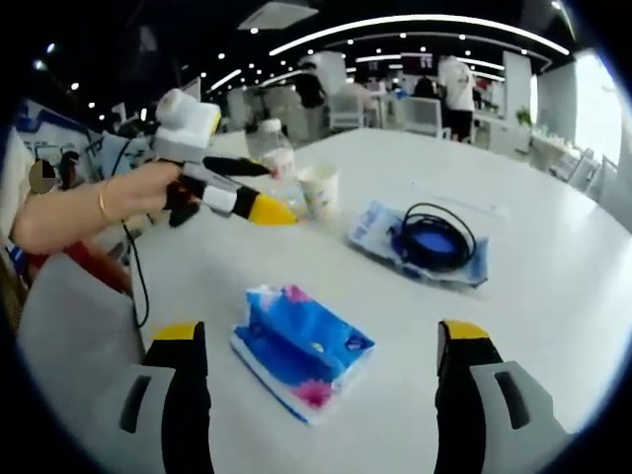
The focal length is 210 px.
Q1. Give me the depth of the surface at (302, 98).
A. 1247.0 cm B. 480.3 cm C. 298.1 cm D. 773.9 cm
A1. C

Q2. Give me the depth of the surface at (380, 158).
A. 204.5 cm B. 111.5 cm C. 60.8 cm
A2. C

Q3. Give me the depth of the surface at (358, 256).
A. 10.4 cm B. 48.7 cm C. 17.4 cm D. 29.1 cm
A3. D

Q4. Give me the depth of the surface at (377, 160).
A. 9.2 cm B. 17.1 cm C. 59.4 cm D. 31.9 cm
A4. C

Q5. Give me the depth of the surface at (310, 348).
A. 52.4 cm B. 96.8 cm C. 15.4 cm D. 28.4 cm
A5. C

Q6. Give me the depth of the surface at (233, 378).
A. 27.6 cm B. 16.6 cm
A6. B

